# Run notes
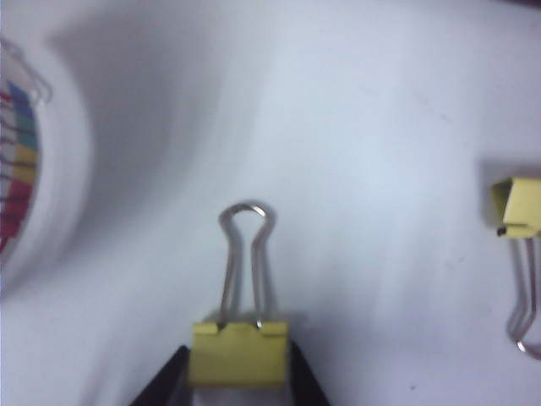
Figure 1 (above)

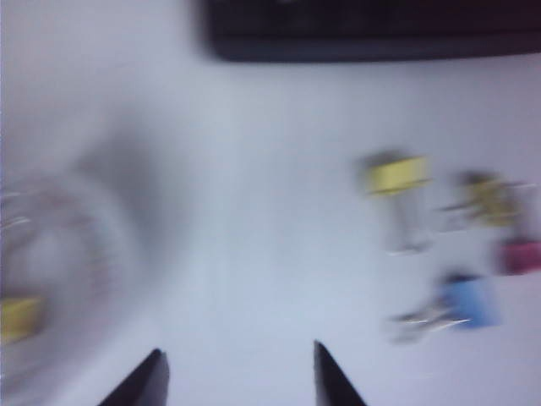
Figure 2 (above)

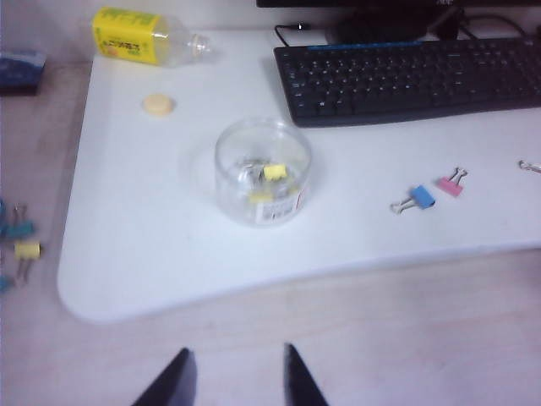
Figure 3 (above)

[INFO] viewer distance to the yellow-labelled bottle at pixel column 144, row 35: 50.3 centimeters
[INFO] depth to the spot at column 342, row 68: 53.1 centimeters
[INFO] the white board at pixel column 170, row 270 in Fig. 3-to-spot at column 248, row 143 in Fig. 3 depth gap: 5.9 centimeters
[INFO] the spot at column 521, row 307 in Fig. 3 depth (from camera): 43.2 centimeters
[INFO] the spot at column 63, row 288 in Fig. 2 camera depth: 16.7 centimeters
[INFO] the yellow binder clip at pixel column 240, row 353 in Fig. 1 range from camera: 9.1 centimeters
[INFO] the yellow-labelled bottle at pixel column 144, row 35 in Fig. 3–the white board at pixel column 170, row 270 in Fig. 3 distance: 32.4 centimeters
